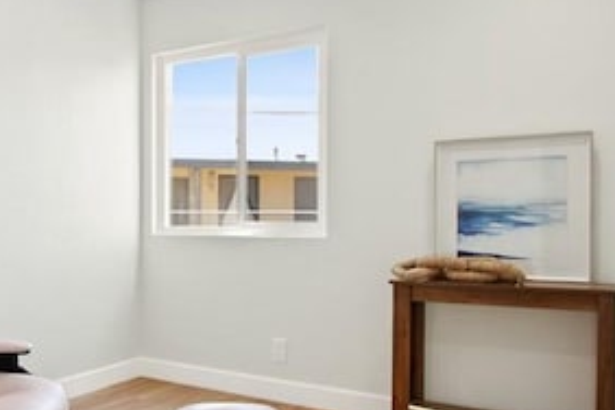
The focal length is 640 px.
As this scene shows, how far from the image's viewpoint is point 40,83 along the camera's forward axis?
3.41m

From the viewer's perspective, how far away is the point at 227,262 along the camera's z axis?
3.88 m

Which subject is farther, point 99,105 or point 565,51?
point 99,105

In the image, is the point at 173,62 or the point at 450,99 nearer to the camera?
the point at 450,99

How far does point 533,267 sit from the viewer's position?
10.4ft

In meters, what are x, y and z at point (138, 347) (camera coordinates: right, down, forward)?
(-1.14, 0.95, 4.12)

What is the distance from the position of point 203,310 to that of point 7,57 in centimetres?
186

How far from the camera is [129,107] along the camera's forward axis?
4.10m

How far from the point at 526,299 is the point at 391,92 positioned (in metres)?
1.26

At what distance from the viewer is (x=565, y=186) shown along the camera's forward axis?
10.3 feet

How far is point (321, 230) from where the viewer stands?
3672 mm

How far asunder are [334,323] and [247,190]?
3.21 feet

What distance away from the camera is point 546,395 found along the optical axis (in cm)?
313

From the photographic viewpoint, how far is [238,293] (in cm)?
384

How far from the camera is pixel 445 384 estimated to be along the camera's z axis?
3326 millimetres

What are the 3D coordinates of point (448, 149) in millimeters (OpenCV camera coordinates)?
(665, -271, 3354)

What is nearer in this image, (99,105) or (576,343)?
(576,343)

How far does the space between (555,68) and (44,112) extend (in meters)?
2.59

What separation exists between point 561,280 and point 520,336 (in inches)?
12.6

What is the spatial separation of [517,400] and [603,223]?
0.89 m

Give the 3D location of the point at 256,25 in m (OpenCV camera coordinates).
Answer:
(-0.33, -1.07, 3.86)
